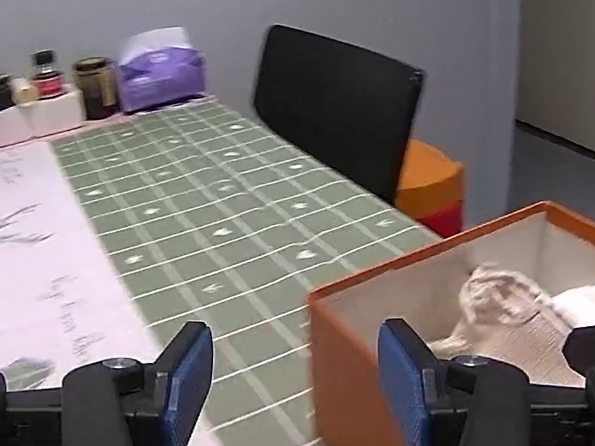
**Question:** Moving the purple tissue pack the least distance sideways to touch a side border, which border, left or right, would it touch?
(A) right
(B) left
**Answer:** B

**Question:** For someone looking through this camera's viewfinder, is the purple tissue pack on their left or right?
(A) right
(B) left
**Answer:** B

